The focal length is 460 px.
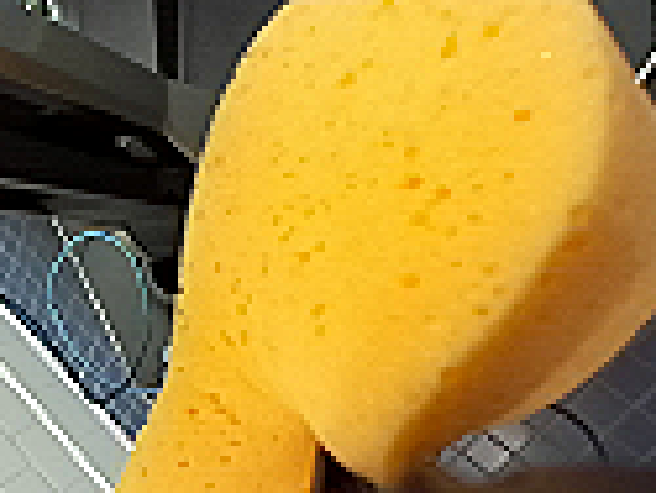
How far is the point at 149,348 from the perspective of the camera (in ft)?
1.64

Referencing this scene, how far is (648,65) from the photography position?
324 millimetres

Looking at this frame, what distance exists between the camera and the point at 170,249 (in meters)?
0.39

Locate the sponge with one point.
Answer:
(411, 222)

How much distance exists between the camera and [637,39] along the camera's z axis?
1.062 ft

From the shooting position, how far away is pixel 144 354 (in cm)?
50.1

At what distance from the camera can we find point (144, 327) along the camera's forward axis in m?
0.50

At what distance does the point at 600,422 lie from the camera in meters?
0.62

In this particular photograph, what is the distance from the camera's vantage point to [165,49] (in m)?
0.49
